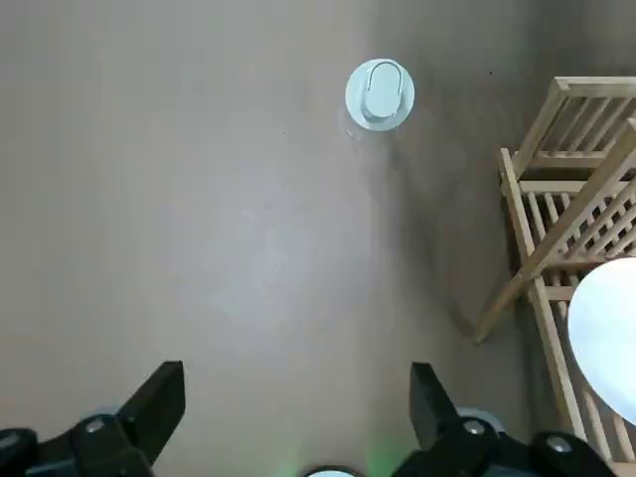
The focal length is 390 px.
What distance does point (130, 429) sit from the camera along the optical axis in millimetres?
106

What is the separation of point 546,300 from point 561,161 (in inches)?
8.00

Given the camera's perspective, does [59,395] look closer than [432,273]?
No

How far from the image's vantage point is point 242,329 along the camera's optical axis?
63.8cm

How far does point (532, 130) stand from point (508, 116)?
72 mm

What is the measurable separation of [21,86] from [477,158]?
675mm

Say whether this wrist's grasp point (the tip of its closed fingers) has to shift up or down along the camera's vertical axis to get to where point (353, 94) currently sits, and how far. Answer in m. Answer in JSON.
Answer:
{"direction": "up", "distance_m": 0.179}

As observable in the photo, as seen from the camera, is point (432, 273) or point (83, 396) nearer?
point (432, 273)

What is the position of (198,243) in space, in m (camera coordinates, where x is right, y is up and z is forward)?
(-0.191, 0.000, 0.606)

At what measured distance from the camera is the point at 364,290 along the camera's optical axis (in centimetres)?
61.5

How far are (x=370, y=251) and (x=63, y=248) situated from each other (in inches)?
19.40

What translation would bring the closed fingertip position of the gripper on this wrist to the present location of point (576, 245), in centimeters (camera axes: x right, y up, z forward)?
(29.0, 4.9, 26.4)

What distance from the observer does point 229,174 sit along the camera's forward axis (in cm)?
57.9

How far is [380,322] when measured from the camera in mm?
626

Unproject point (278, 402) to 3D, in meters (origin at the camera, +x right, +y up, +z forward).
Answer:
(-0.071, -0.275, 0.665)

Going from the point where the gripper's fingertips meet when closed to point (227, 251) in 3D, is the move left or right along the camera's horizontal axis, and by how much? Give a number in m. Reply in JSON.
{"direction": "left", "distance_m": 0.138}

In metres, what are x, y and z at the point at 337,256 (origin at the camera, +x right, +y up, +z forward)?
(0.027, -0.020, 0.603)

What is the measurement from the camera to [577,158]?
0.51 meters

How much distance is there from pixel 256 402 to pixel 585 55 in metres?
0.73

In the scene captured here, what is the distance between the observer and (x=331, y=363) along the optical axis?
2.119 ft

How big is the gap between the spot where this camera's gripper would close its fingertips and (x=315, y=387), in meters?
0.54

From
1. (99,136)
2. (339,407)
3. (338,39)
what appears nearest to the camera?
(338,39)

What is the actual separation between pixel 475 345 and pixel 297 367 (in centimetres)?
29.6

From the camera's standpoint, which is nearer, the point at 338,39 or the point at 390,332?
the point at 338,39

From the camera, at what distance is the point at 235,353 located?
0.65 m

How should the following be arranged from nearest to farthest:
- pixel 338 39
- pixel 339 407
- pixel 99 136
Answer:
pixel 338 39
pixel 99 136
pixel 339 407

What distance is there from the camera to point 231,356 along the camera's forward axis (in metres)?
0.65
